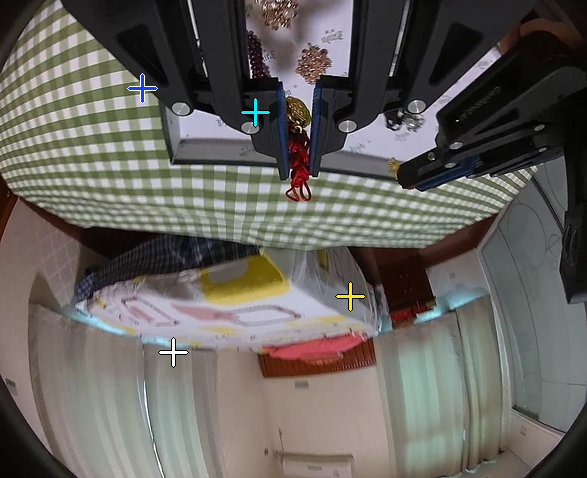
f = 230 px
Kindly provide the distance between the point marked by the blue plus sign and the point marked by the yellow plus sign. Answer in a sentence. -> Taking depth into account, the point marked by the blue plus sign and the point marked by the yellow plus sign are 934 mm apart.
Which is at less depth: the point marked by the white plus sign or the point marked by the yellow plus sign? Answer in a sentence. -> Looking at the point marked by the white plus sign and the point marked by the yellow plus sign, what sits nearer the lens is the point marked by the yellow plus sign.
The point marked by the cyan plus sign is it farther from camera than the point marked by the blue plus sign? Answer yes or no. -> No
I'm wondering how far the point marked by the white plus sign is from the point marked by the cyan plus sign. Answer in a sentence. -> Taking depth into account, the point marked by the cyan plus sign and the point marked by the white plus sign are 1864 mm apart.
